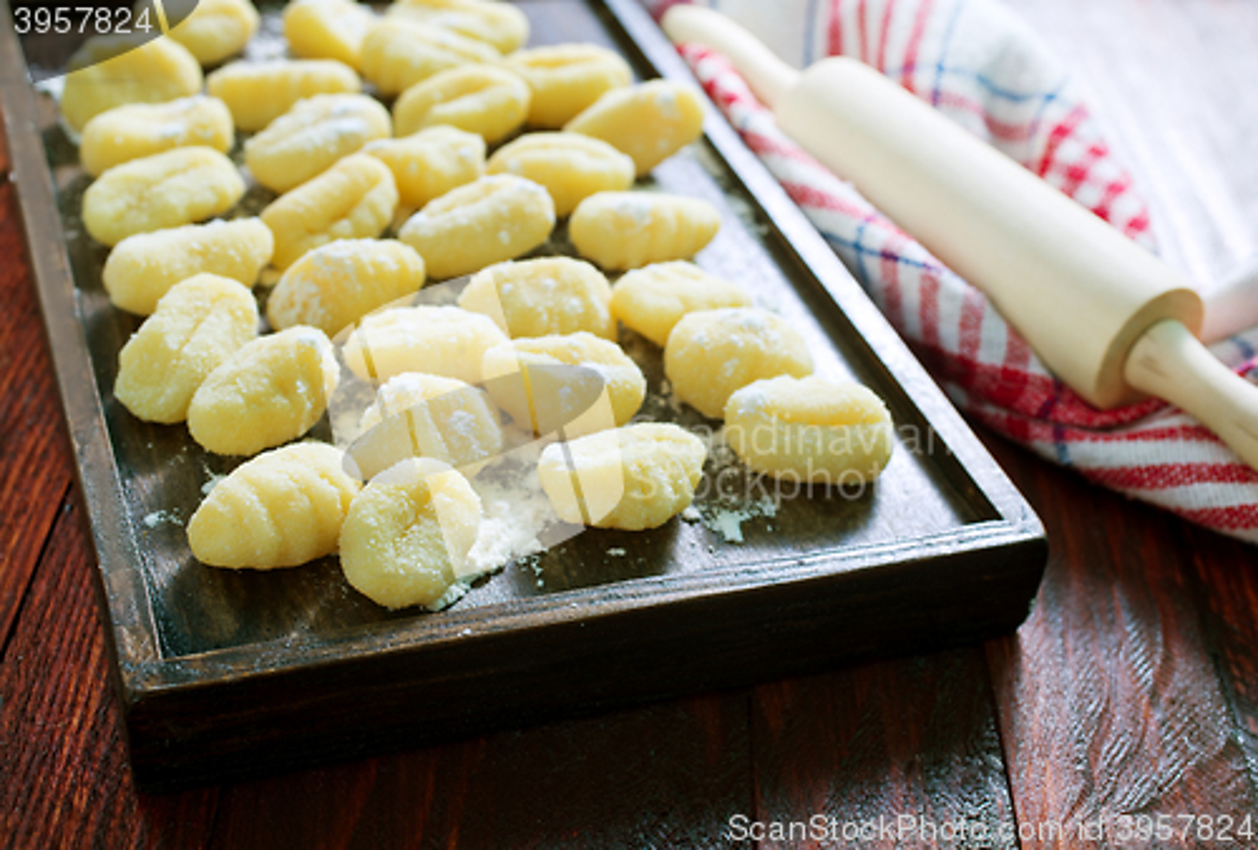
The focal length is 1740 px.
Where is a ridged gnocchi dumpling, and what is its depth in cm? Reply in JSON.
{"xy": [275, 509], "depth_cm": 32.8}
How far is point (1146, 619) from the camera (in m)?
0.36
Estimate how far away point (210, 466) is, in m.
0.36
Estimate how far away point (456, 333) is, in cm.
36.9
